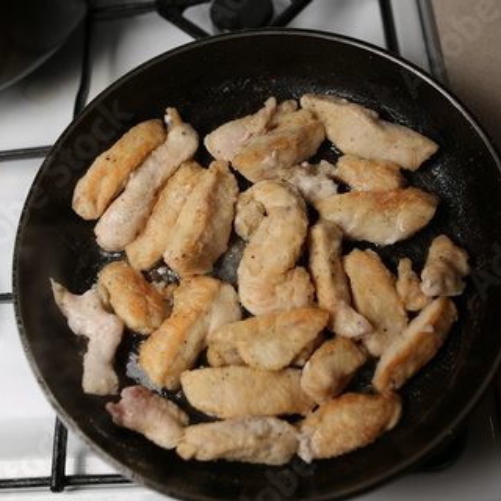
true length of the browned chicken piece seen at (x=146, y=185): 8.2 cm.
